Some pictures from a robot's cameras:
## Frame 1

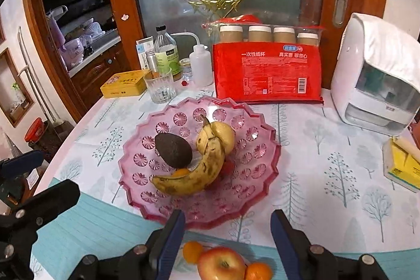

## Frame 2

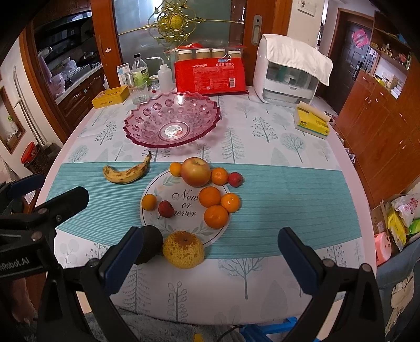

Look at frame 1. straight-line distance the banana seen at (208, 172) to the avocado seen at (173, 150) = 8.8 centimeters
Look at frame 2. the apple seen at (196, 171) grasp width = 6.4 centimeters
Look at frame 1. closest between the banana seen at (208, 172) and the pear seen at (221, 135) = the banana
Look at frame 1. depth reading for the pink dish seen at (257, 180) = 27.9 centimeters
